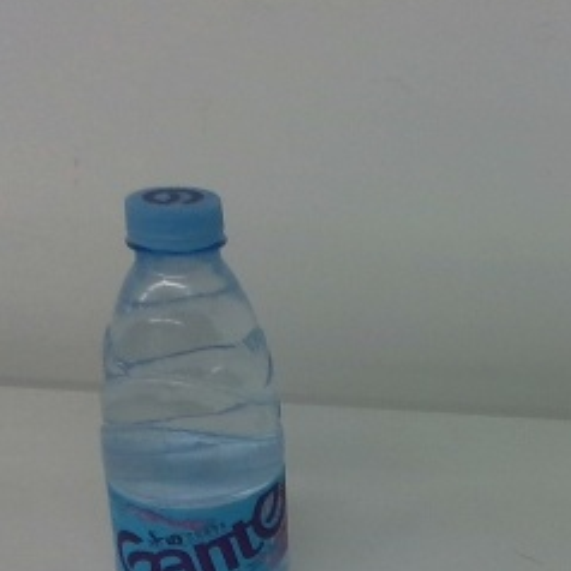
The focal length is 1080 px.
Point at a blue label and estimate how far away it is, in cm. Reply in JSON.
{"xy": [195, 550], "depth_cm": 40.8}
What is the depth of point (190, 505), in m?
0.401
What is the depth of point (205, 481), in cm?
40.0
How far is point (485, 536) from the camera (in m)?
0.504
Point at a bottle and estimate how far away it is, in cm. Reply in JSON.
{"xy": [188, 394], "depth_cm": 38.8}
